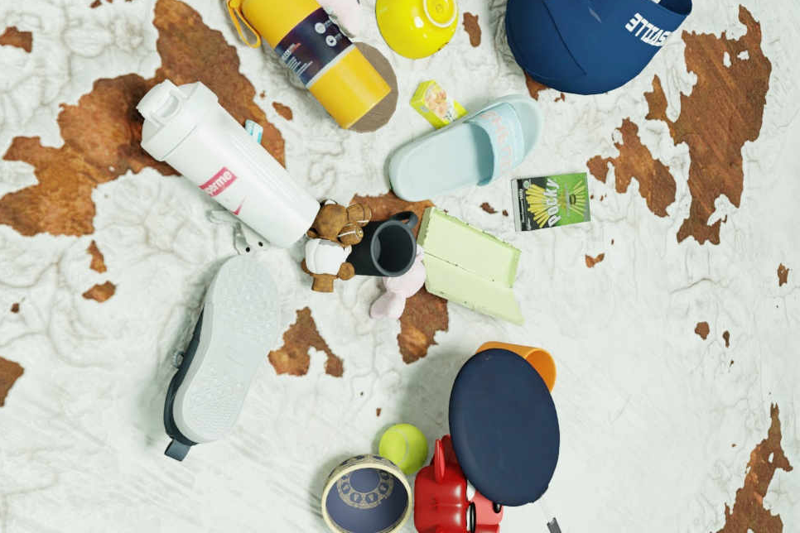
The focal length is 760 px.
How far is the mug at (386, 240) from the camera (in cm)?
97.9
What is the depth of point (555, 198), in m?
1.185
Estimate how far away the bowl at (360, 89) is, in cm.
98.2
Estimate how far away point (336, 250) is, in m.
0.900
